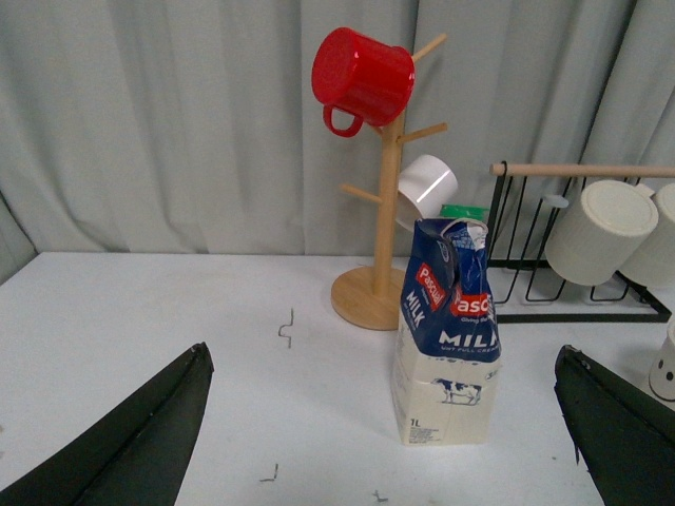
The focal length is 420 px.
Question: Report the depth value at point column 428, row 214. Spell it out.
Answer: Forty-eight centimetres

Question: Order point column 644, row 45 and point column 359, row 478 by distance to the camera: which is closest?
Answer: Point column 359, row 478

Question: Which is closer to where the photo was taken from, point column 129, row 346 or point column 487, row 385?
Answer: Point column 487, row 385

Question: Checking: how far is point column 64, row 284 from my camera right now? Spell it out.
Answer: Fifty-seven centimetres

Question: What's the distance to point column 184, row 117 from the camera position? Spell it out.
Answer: Forty-nine centimetres

